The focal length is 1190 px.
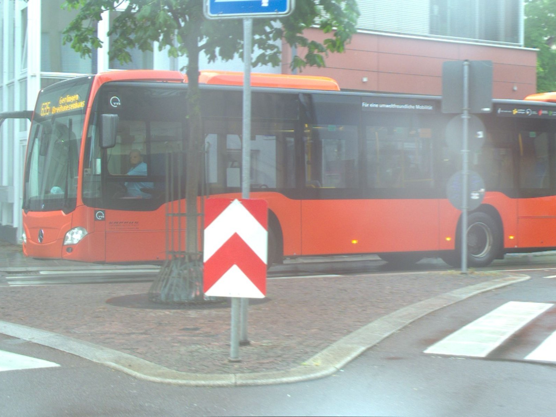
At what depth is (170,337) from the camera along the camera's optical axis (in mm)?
9090

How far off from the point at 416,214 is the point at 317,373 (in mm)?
10337

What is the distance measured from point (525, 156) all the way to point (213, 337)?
35.4 ft

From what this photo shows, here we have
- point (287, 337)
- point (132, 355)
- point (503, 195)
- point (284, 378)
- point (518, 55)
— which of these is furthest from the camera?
point (518, 55)

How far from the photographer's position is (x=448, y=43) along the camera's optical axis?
26.2 m

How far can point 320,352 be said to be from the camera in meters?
9.06

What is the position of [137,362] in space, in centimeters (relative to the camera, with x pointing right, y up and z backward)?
(-107, -117, -909)

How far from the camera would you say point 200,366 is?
9061 mm

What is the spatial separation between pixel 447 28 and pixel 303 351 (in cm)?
1859

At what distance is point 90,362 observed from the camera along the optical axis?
372 inches

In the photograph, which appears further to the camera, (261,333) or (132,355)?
(261,333)

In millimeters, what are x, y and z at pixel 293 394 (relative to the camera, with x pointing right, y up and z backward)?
(116, -1364, -8799)

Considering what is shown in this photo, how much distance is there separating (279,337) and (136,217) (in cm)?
624

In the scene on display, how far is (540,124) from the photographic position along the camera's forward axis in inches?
805

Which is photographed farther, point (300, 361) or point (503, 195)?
point (503, 195)

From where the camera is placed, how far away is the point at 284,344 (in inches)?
358

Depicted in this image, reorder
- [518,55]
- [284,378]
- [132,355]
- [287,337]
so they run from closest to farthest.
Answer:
[284,378], [132,355], [287,337], [518,55]

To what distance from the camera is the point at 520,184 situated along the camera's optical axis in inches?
840

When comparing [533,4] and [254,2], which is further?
[533,4]

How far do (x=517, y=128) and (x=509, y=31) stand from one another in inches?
318

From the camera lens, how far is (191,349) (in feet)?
30.2

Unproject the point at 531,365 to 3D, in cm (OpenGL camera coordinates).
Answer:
(194, -120, -911)

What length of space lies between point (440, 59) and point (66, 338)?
1692 centimetres
